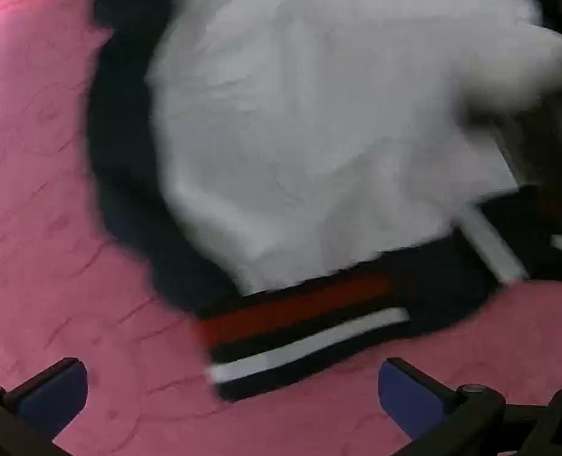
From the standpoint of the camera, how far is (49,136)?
332 millimetres

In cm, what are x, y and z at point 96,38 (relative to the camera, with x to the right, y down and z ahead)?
(-17.9, -19.3, 39.6)

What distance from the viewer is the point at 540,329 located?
0.25 m

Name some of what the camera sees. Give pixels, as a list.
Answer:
- jacket [297, 105]

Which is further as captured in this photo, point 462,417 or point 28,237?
point 28,237

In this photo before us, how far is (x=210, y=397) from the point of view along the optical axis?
23.4 centimetres

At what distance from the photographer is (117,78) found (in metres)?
0.29

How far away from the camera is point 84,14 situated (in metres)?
0.41

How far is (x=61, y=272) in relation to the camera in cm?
27.1

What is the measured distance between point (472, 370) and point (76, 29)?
1.538 feet

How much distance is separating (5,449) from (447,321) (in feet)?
0.79

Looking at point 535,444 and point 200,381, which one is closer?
point 535,444

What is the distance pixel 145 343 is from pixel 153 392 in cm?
3.0

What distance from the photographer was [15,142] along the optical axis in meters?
0.33

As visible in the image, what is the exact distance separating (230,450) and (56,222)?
0.639 feet

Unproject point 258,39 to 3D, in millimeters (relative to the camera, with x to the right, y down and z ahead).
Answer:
(-12, -121, 271)

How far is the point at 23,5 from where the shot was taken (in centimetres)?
42.6
